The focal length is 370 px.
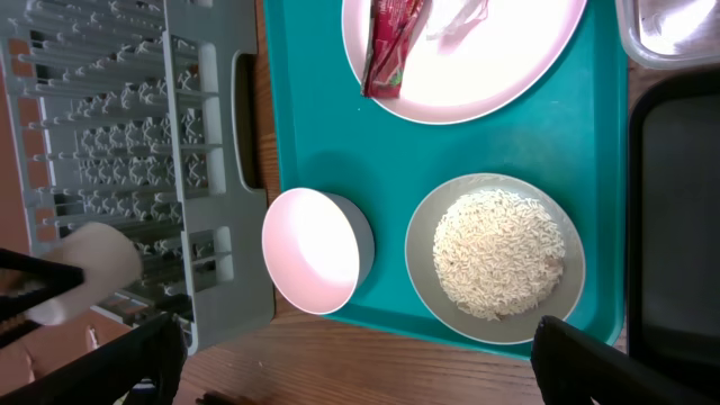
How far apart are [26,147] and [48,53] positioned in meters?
0.17

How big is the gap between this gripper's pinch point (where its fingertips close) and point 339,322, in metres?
0.32

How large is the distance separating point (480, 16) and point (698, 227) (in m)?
0.20

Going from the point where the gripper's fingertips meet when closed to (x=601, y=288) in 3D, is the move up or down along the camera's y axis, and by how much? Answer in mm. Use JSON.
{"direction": "down", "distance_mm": 26}

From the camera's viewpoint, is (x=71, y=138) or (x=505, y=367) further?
(x=71, y=138)

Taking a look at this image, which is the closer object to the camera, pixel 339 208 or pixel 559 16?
pixel 559 16

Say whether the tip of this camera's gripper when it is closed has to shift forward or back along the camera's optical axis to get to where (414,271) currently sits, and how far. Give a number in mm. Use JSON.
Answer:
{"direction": "forward", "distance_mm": 191}

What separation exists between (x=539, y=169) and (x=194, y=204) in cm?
31.2

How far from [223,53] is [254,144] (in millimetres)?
104

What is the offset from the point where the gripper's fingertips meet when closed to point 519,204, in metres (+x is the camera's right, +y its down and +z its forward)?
(0.121, -0.032, 0.175)

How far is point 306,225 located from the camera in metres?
0.38

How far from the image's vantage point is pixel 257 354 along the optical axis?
48.5 centimetres

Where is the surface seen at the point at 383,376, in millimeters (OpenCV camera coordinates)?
(27, 181, 374)

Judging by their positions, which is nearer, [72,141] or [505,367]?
[505,367]

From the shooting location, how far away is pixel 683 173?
221 millimetres

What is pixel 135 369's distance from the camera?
0.07m

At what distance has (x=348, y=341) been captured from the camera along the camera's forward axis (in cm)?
39.4

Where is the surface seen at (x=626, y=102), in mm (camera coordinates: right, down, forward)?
(171, -62, 229)

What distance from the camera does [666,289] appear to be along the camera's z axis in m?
0.23

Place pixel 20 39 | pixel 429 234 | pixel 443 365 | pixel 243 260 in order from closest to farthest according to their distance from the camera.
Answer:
pixel 429 234 → pixel 443 365 → pixel 243 260 → pixel 20 39

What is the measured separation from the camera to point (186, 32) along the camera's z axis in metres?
0.35

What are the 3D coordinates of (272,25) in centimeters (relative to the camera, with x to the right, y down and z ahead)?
(-8.8, -18.3, 37.9)

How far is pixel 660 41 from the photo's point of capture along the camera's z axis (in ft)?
0.70

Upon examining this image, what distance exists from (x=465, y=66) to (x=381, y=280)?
204 millimetres

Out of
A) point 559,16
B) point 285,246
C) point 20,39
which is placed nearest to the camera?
point 559,16

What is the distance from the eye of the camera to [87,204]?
658 millimetres

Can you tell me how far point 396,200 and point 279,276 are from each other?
144mm
